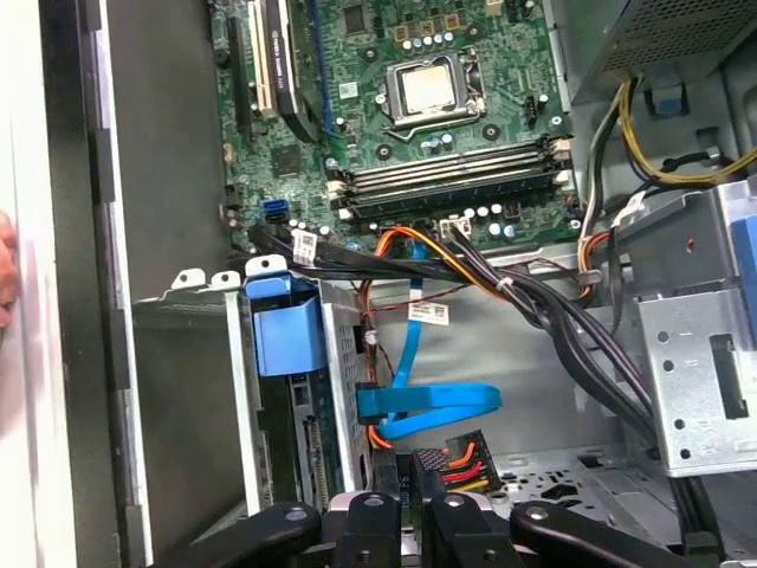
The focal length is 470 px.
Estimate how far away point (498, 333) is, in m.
0.330
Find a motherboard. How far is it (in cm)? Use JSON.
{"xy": [374, 115], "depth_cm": 33.7}
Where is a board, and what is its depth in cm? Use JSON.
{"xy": [269, 166], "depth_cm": 34.5}
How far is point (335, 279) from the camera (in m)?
0.271
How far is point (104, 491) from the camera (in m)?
0.175
